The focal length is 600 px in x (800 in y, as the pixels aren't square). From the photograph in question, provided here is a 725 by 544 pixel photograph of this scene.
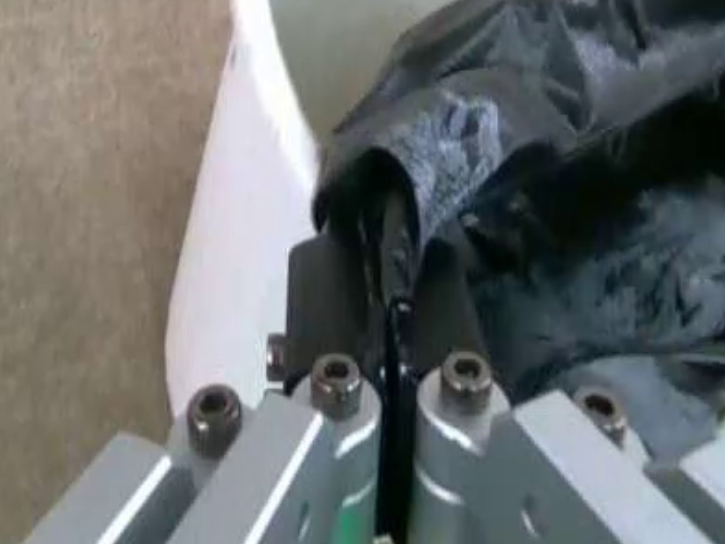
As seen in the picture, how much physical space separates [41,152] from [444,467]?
1.385 feet

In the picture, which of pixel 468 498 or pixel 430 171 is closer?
pixel 468 498

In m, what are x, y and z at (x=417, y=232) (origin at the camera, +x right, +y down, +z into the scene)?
(0.010, -0.006, 0.115)

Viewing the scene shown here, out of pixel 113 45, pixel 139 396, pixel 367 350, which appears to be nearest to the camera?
pixel 367 350

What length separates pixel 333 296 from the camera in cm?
11.3

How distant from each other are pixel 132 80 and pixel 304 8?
240 millimetres

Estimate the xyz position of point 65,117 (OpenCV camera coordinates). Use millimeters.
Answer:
(-229, -89, 441)

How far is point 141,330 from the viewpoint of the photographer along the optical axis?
411mm

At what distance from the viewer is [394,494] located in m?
0.11

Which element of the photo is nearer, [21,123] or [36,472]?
[36,472]

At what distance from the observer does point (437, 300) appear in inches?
4.40

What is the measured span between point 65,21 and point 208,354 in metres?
0.30

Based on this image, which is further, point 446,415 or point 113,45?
point 113,45

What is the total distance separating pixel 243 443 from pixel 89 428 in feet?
1.10

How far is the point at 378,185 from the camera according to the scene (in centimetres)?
12.1

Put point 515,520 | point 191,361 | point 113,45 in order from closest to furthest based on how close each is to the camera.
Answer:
point 515,520 → point 191,361 → point 113,45

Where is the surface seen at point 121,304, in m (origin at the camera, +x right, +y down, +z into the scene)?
(-0.169, 0.017, 0.411)

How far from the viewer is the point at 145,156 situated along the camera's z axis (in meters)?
0.46

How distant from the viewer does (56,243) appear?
40.4 centimetres

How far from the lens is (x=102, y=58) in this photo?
475mm

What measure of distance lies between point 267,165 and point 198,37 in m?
0.38

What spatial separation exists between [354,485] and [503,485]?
22mm

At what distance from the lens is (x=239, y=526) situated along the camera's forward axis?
0.07m
